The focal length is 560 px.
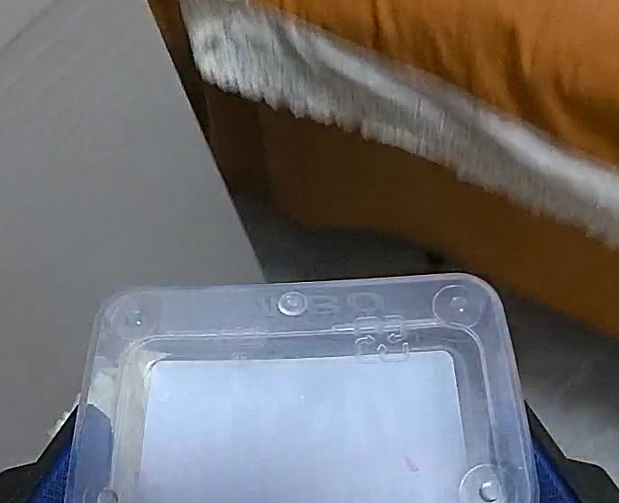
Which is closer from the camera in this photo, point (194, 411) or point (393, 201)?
point (194, 411)

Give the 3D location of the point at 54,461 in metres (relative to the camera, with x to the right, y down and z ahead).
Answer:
(-0.046, 0.038, 0.087)

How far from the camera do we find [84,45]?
0.29 meters

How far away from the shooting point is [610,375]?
0.69 metres

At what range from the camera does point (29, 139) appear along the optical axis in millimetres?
280

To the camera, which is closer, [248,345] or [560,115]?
[248,345]

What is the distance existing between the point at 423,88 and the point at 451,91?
2.5 cm

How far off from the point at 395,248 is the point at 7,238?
0.65 m

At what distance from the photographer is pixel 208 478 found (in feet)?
0.29

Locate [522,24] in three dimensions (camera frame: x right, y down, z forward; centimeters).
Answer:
(15.9, -17.0, 36.8)

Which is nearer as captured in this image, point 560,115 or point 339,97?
point 560,115

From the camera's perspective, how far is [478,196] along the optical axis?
1.698 feet

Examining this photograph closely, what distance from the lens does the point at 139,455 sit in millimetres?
92

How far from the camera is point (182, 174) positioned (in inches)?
16.51

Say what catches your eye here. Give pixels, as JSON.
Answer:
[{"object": "clear plastic container", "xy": [304, 426]}]

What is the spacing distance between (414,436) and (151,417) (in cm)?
4.8

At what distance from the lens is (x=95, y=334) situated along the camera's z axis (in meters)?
0.10

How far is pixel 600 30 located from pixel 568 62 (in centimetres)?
4.2
